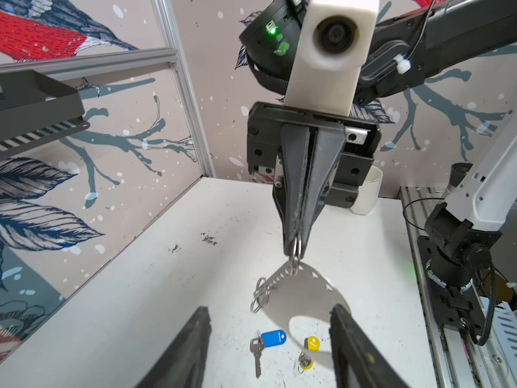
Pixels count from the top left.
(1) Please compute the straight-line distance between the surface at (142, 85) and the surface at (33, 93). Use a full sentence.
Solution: A straight line from the surface at (142, 85) to the surface at (33, 93) would be 28.3 cm long.
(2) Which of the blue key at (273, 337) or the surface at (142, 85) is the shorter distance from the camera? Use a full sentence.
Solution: Comparing the blue key at (273, 337) and the surface at (142, 85), the smaller distance from the camera belongs to the blue key at (273, 337).
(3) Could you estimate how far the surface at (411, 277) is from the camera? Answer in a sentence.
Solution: The distance between the camera and the surface at (411, 277) comes out to 43.5 cm.
